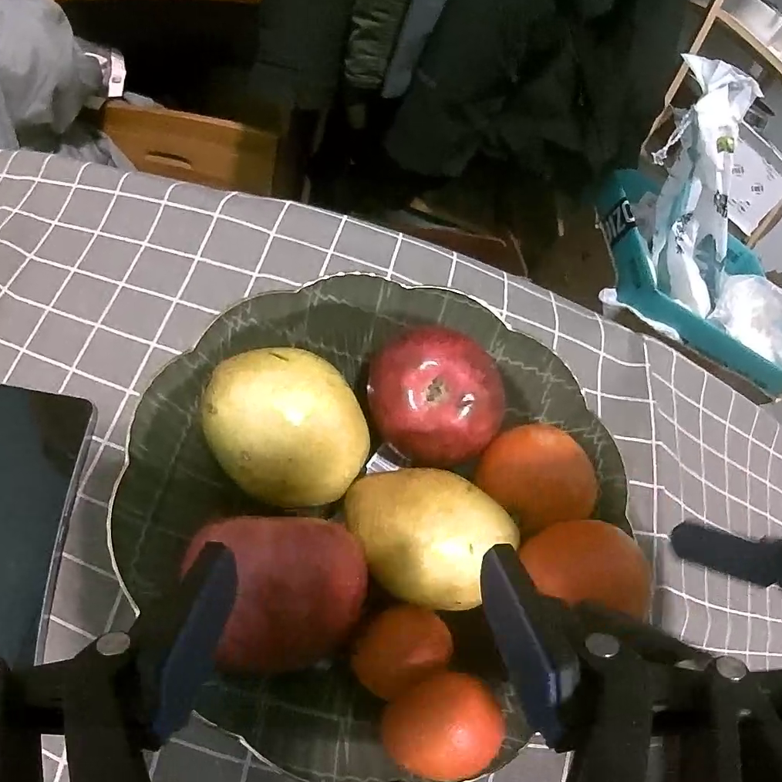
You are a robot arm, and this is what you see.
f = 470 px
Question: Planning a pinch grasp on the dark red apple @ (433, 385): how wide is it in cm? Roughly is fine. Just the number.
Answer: 6

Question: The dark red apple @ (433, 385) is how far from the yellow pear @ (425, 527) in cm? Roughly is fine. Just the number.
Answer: 7

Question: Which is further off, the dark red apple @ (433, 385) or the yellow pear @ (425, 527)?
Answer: dark red apple

